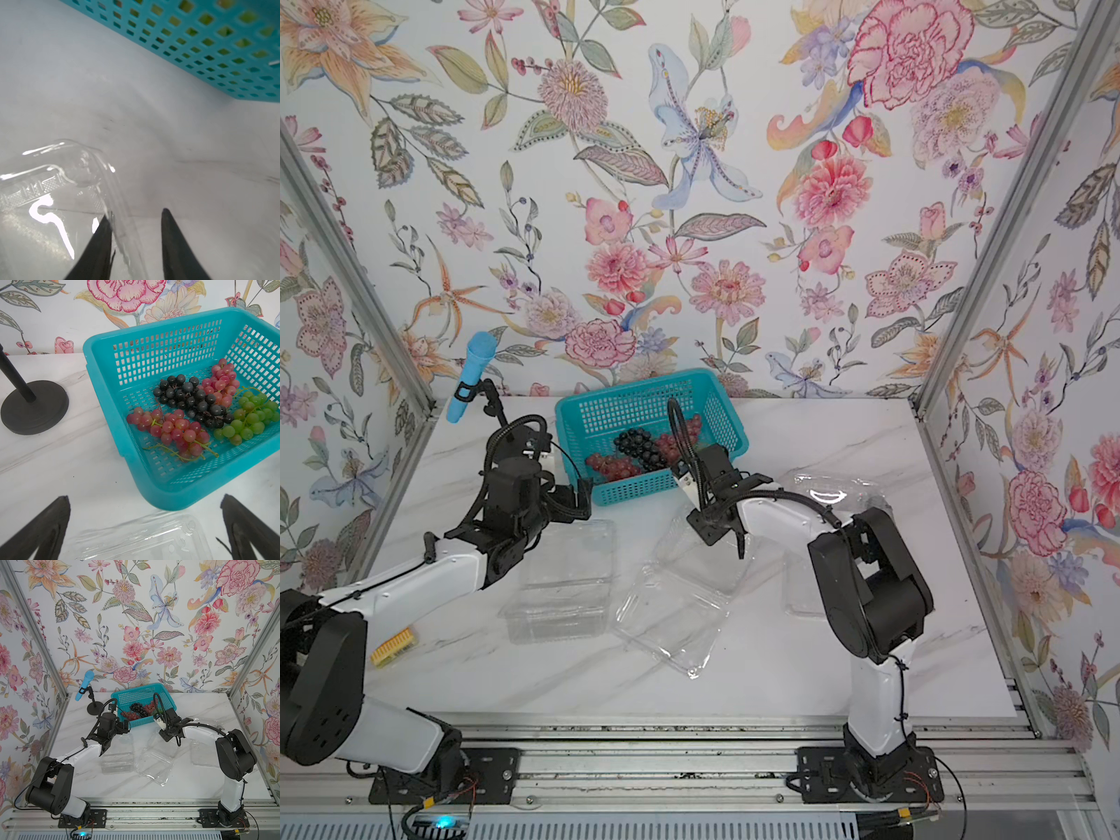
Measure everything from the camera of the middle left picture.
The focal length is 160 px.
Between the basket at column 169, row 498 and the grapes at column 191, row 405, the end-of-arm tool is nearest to the basket.
